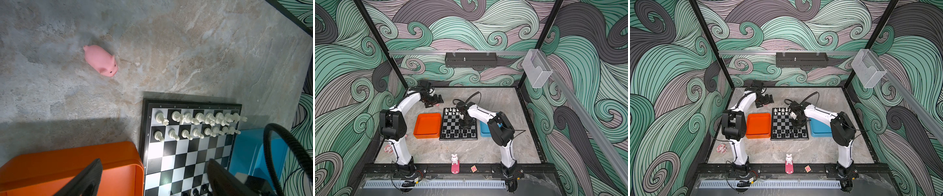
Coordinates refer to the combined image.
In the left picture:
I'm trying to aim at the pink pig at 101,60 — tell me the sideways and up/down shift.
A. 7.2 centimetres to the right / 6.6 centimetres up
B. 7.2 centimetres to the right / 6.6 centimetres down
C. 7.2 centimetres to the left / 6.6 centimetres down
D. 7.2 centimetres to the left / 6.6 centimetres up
D.
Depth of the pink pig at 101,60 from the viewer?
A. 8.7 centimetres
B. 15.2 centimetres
B.
